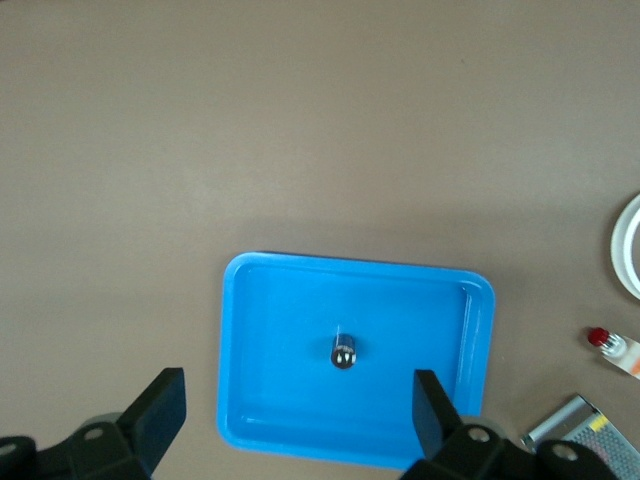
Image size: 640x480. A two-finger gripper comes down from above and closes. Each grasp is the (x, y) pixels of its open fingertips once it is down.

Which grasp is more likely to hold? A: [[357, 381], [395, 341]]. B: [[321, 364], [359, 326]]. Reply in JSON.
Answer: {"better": "B", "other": "misses"}

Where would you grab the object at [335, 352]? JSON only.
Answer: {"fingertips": [[323, 348], [362, 350]]}

